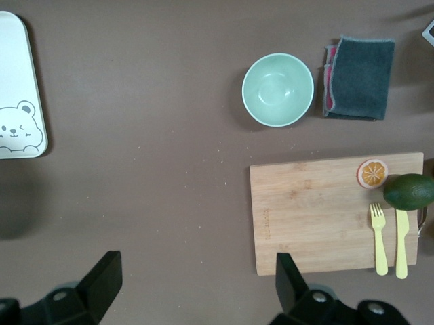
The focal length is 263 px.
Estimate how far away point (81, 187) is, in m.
0.543
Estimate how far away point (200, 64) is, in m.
0.486
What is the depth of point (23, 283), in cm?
59.3
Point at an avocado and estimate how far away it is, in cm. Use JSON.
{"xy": [408, 191], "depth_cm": 44.7}
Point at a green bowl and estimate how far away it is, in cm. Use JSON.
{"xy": [278, 89], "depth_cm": 47.5}
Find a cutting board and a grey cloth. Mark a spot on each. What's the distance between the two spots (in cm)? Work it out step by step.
Cutting board: at (319, 210), depth ~ 51.9 cm
Grey cloth: at (358, 78), depth ~ 46.2 cm
Offset across the image ~ 25.0 cm
Depth offset = 51.9 - 46.2 = 5.7 cm
Total distance = sqrt(offset across the image**2 + depth offset**2) = sqrt(25.0**2 + 5.7**2) = 25.6 cm
